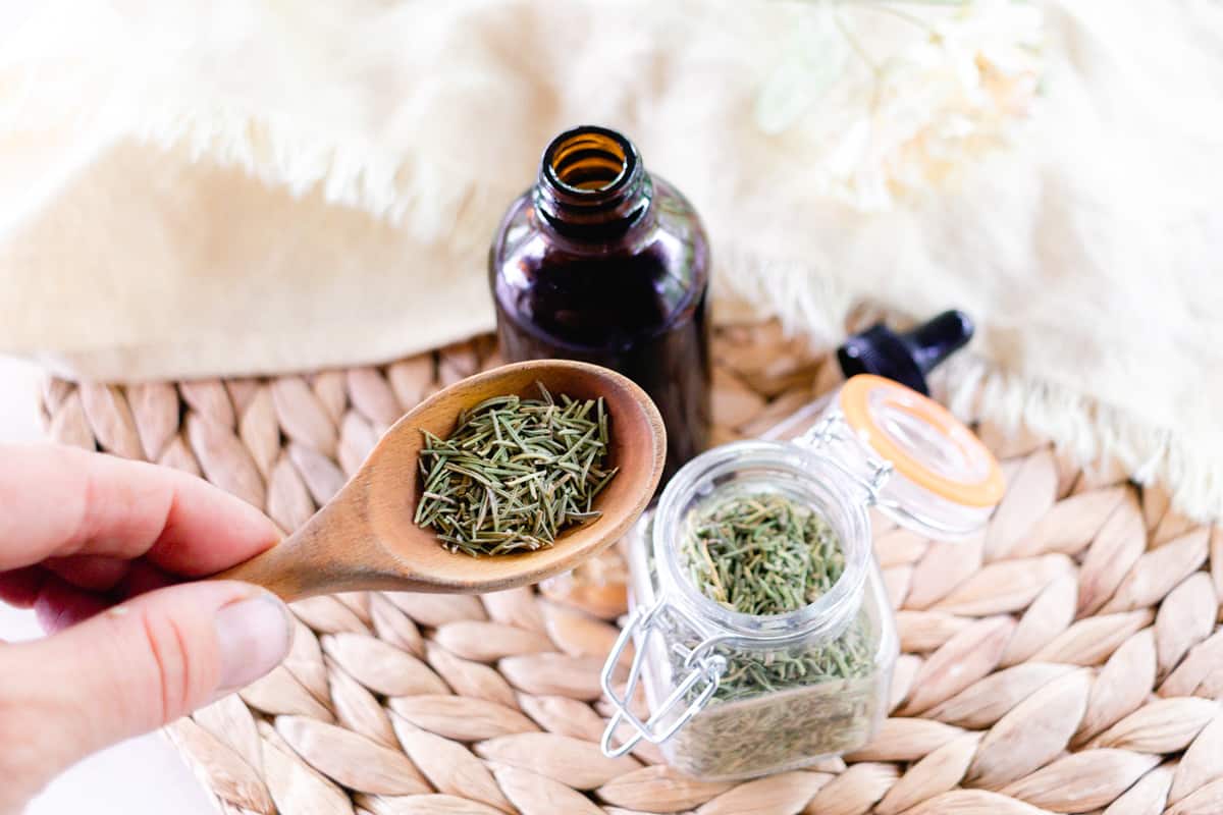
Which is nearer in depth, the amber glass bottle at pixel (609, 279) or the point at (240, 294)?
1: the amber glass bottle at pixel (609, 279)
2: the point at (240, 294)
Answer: 1
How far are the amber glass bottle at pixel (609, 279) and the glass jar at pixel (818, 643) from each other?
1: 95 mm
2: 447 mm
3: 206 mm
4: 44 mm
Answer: 1
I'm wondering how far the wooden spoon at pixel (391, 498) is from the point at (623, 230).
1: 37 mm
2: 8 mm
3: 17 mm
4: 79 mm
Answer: 4
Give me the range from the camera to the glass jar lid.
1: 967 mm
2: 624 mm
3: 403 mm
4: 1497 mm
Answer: 3
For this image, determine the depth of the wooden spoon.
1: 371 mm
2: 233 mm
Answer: 1
